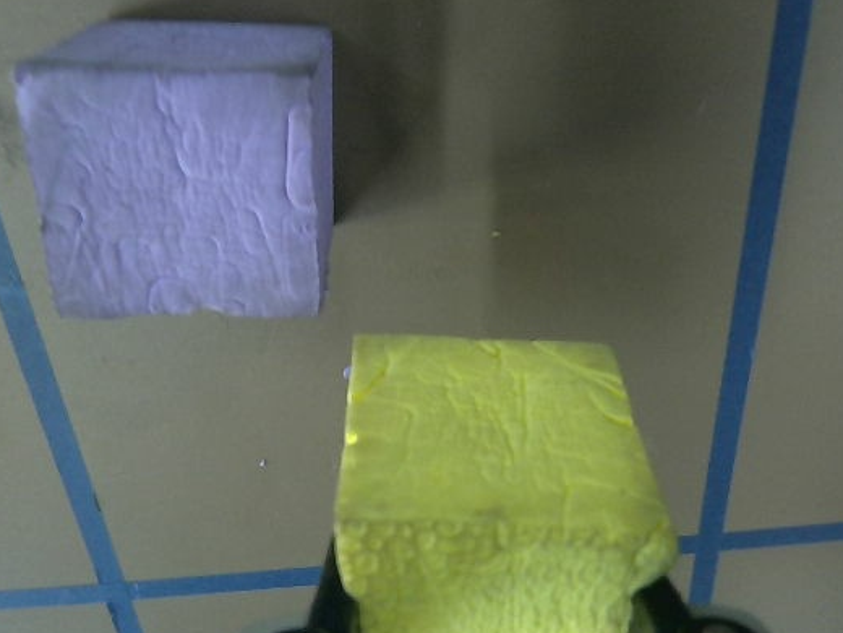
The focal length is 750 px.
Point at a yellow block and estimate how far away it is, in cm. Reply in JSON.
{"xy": [504, 526], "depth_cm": 11.9}
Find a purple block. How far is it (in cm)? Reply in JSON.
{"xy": [180, 137], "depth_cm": 14.8}
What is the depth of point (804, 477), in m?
0.279
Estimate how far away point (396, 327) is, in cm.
24.0
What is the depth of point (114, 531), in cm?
27.5
